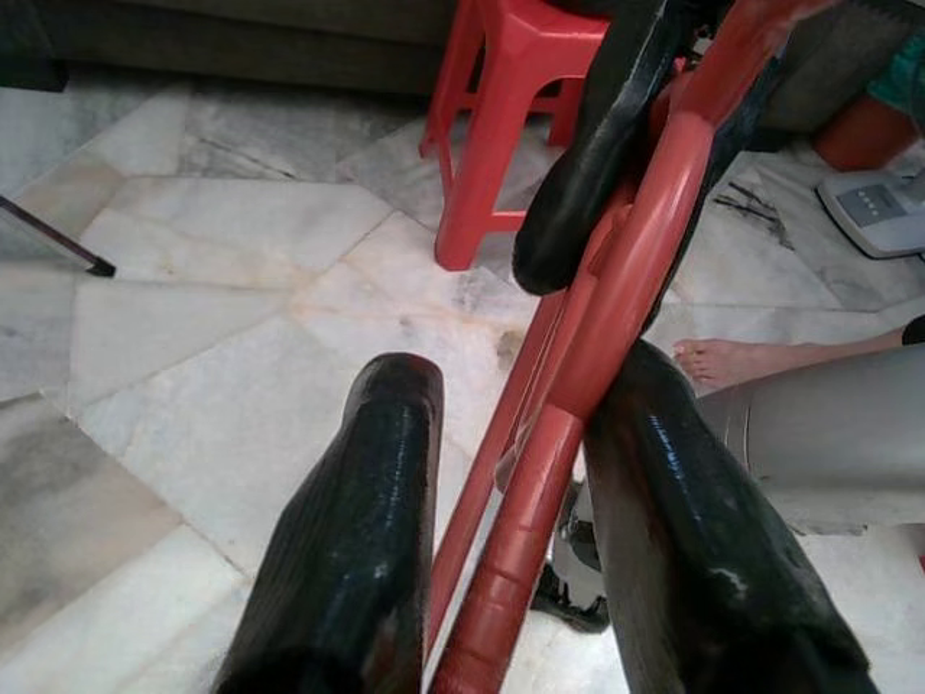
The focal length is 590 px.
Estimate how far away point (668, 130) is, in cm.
8.2
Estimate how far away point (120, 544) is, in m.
0.74
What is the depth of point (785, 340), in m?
1.12
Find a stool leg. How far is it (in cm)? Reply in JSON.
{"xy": [506, 93], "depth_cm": 78.7}
